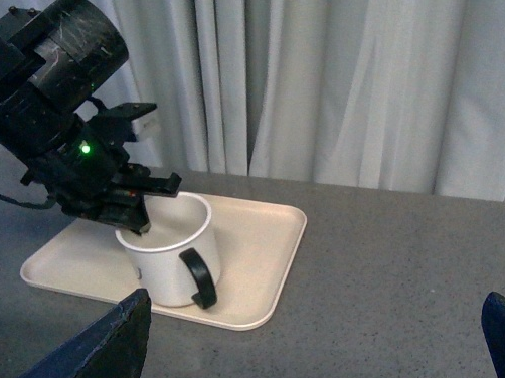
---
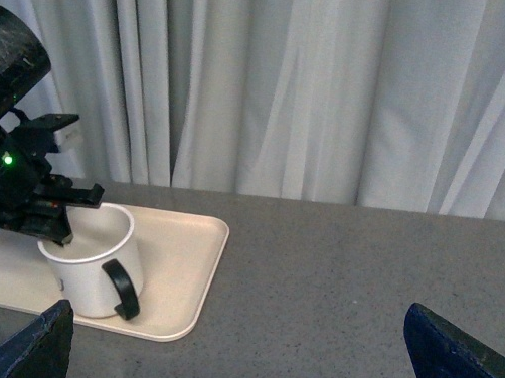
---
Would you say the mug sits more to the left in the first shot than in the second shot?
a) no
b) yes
a)
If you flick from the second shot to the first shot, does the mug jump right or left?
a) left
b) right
b)
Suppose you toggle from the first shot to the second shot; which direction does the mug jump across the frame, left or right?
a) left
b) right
a)
